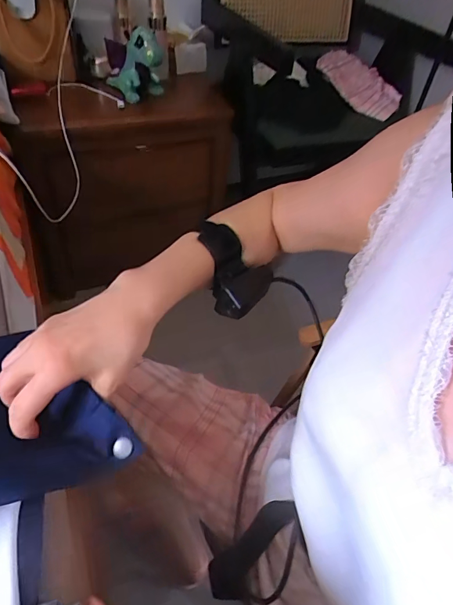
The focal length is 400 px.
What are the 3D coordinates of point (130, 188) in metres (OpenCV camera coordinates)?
(-0.229, -0.271, 0.962)

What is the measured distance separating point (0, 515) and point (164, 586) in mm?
520

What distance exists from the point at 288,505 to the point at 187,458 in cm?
13.4

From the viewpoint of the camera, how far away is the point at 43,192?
0.855 metres

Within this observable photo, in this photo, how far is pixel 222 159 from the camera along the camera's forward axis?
3.260ft

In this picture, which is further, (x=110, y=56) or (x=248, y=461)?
(x=110, y=56)

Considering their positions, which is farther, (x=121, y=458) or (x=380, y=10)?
(x=380, y=10)

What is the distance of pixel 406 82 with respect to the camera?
1.125 m

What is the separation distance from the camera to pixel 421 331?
0.769ft

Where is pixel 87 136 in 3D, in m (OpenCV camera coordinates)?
(-0.295, -0.352, 0.856)

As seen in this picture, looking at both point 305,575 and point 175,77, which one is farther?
point 175,77

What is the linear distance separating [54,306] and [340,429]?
1.039 m

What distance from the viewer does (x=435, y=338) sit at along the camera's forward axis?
0.217 m

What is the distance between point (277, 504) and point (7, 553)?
0.842ft

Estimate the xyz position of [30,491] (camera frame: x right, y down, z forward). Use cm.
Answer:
(-13.9, 13.4, 28.5)

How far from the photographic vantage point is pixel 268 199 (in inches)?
16.75

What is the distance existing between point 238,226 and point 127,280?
0.128m

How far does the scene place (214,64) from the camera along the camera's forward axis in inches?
42.41

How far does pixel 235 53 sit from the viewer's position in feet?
3.574

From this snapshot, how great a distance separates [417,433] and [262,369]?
146.3 cm

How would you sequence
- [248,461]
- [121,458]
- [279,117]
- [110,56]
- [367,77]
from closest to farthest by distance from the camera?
[121,458] → [248,461] → [110,56] → [279,117] → [367,77]

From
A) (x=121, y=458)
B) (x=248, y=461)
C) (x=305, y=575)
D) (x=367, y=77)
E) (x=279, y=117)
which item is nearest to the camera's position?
(x=121, y=458)

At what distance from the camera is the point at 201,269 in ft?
1.219
